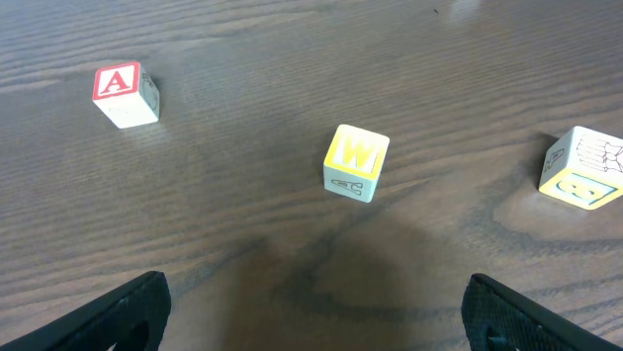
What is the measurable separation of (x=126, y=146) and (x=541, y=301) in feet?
0.89

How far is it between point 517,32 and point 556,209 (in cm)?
15.5

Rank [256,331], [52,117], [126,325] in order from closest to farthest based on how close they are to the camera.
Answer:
[126,325]
[256,331]
[52,117]

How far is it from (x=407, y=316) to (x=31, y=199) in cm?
24.3

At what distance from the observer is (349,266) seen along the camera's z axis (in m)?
0.18

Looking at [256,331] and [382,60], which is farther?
[382,60]

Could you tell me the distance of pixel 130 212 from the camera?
0.20 meters

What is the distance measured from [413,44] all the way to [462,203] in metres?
0.14

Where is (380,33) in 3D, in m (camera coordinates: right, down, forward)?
(0.057, -0.118, 0.265)

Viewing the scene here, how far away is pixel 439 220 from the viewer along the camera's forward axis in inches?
7.36

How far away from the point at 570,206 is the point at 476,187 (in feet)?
0.17

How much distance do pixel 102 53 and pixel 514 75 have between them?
0.33 metres

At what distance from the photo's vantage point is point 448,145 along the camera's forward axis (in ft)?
0.69

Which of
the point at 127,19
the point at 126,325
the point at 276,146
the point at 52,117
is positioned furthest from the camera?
the point at 127,19

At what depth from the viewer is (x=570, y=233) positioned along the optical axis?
179 mm

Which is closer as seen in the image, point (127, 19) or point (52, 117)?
point (52, 117)

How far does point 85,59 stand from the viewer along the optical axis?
269 mm

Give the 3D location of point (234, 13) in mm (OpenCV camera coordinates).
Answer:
(-69, -146, 288)

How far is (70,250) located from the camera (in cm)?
18.9

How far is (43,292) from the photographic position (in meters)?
0.18

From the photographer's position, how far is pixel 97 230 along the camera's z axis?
0.20m

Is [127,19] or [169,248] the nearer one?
[169,248]

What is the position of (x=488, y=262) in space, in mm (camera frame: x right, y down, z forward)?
(97, 48, 174)
